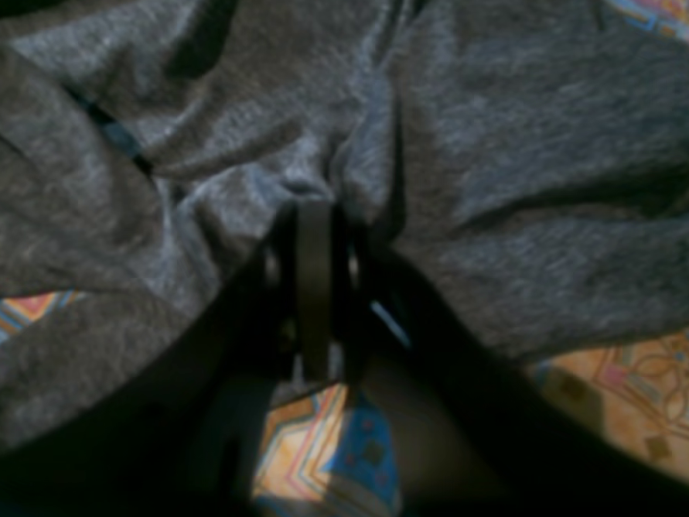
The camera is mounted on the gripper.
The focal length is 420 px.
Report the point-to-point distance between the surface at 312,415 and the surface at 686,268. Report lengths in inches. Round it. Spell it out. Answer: Six inches
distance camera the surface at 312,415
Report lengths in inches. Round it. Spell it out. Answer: Six inches
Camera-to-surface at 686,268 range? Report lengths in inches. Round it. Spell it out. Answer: Six inches
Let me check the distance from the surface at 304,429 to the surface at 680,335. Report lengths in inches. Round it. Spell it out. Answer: Six inches
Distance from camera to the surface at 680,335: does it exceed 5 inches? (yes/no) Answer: Yes
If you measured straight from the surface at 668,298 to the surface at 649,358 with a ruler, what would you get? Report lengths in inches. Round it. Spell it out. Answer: One inch
